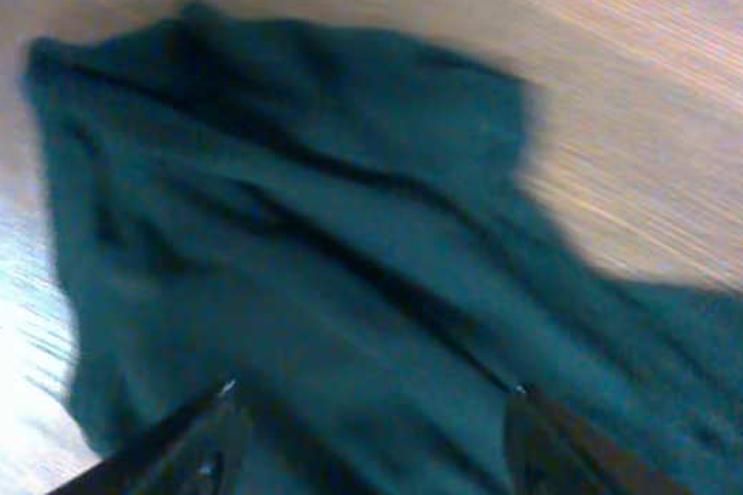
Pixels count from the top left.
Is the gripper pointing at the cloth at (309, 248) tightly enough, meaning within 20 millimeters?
no
